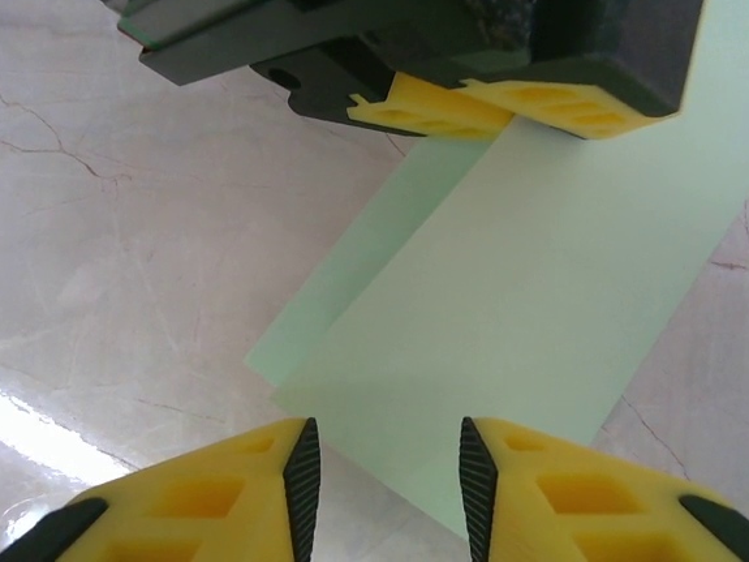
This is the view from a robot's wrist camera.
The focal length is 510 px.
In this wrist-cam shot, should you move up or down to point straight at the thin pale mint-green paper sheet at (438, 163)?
Up

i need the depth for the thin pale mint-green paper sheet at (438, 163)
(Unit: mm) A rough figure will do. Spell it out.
One hundred fifty-four millimetres

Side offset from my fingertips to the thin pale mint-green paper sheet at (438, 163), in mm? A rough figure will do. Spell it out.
Right: fifteen millimetres

